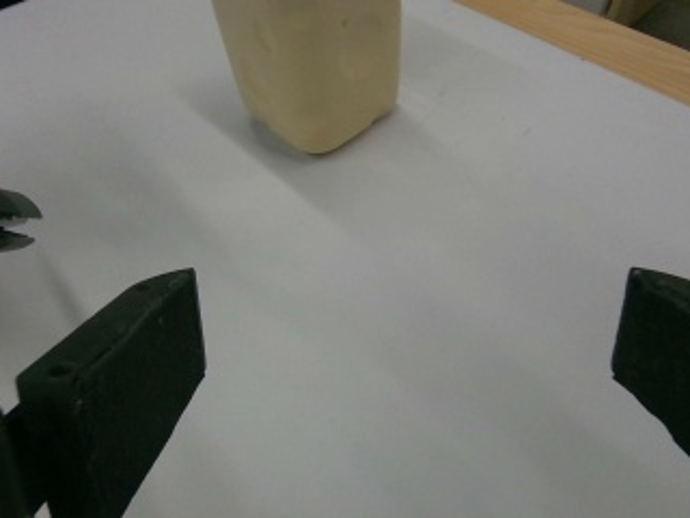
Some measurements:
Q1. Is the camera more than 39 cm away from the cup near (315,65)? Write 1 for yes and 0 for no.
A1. 0

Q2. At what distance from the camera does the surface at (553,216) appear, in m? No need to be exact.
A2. Approximately 0.25 m

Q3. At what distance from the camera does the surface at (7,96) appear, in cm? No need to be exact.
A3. Approximately 35 cm

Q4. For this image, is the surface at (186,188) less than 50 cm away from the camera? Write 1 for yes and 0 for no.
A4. 1

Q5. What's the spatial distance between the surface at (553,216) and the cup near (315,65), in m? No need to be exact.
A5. Approximately 0.15 m

